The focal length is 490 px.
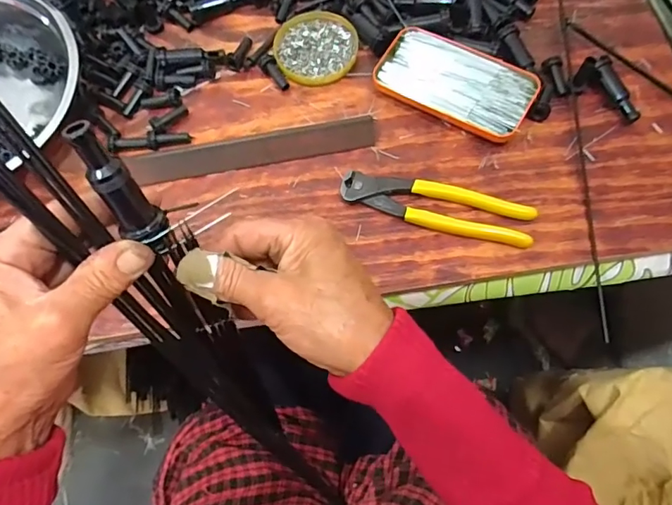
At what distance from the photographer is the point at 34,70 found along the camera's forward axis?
499mm

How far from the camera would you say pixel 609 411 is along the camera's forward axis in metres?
0.579

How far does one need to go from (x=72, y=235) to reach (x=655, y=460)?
0.671 m

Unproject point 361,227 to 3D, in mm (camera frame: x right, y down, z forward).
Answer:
(23, -22, 437)

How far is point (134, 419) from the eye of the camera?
3.693 feet

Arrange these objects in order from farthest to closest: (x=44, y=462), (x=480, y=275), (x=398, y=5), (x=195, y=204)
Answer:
(x=398, y=5) → (x=195, y=204) → (x=480, y=275) → (x=44, y=462)

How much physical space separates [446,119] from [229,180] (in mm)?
212

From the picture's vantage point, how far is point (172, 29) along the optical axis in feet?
1.760

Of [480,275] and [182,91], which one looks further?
[182,91]

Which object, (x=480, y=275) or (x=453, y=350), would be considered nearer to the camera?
(x=480, y=275)

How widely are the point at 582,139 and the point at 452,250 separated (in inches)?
6.50

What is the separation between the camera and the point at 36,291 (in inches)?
9.72

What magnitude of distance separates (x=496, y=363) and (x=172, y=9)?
0.960 m

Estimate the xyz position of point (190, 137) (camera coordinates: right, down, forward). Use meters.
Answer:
(-0.142, -0.112, 0.481)

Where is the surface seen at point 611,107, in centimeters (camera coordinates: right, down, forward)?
(25.9, -13.6, 46.5)

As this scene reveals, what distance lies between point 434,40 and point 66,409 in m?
1.075

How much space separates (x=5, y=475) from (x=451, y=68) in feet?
1.512

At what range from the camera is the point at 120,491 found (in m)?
1.090

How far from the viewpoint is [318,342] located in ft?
0.819

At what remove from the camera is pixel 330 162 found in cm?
46.2

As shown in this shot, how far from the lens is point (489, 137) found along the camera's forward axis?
44.7 centimetres

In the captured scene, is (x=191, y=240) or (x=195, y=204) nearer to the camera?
(x=191, y=240)

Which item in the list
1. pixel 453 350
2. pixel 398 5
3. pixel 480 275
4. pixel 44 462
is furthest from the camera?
pixel 453 350
